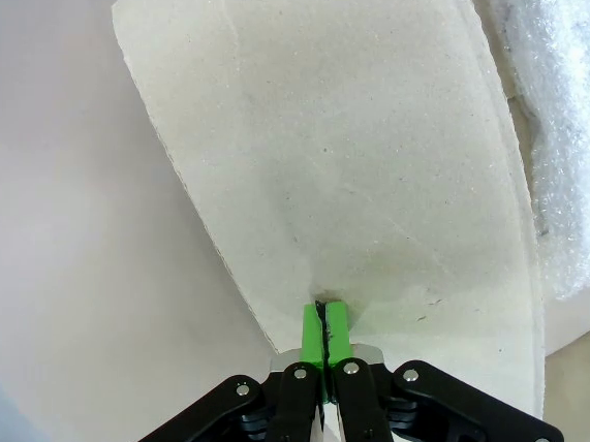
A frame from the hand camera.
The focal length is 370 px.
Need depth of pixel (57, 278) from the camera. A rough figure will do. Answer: 23 centimeters.
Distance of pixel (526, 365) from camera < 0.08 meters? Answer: No.
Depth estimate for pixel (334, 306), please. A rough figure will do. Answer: 15 centimeters.
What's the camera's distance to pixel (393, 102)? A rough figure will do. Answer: 11 centimeters.
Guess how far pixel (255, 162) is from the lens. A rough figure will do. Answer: 14 centimeters.
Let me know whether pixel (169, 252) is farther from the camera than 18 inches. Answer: No.
